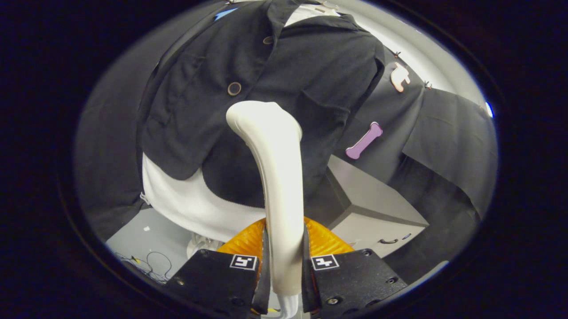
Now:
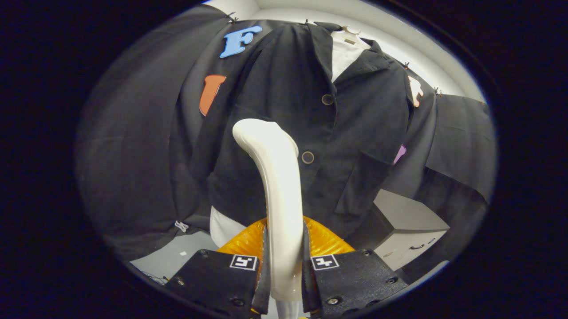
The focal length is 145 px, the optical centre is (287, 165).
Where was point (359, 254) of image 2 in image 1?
on the gripper
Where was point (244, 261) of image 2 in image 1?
on the gripper
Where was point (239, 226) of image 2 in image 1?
[163, 179]
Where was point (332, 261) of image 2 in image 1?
on the gripper
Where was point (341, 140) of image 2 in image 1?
[274, 76]
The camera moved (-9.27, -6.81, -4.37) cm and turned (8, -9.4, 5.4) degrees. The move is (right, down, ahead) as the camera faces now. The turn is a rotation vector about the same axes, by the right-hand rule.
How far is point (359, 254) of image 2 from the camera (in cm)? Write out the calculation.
Same point in image 1: it moves with the camera, so can't triangulate
Depth ≈ 6.2 cm
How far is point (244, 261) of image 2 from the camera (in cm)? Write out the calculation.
Same point in image 1: it moves with the camera, so can't triangulate
Depth ≈ 6.0 cm
